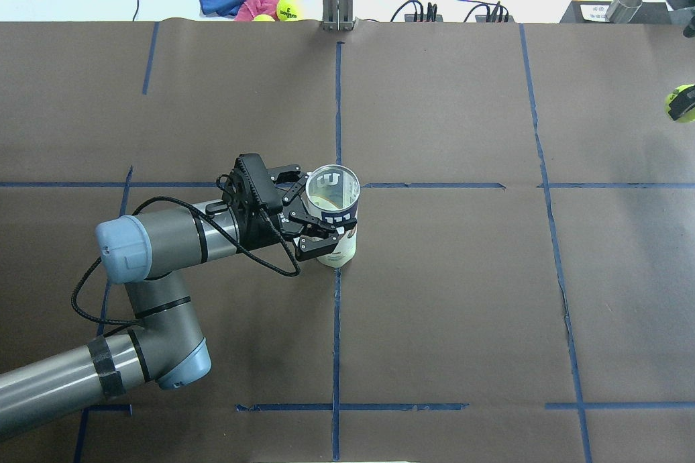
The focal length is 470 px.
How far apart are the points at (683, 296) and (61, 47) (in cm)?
133.1
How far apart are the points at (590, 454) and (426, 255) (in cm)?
40.5
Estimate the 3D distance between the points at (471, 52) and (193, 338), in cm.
81.9
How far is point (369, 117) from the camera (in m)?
0.954
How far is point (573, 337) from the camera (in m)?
0.796
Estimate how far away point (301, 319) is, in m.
0.807
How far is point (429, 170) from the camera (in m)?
0.907
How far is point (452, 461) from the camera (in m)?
0.731
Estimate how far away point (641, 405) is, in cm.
76.2
